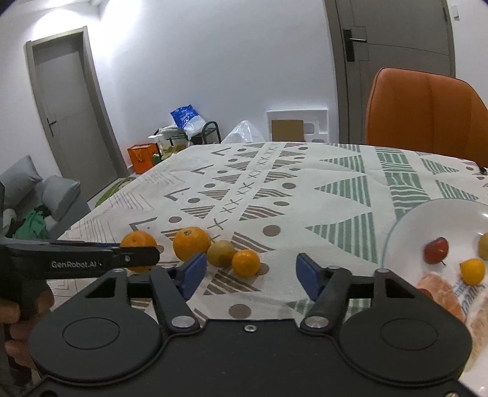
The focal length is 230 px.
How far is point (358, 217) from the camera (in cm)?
23.4
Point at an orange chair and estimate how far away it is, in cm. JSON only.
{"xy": [424, 112], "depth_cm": 48.7}
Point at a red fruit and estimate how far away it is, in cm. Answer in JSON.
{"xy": [436, 250], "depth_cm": 14.6}
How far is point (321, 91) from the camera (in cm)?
141.3
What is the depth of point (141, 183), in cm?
43.3
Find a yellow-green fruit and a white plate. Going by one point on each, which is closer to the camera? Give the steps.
Yellow-green fruit: pixel (220, 252), depth: about 21.0 cm
White plate: pixel (405, 226), depth: about 16.7 cm
Comparison: 16.7 < 21.0
Answer: white plate
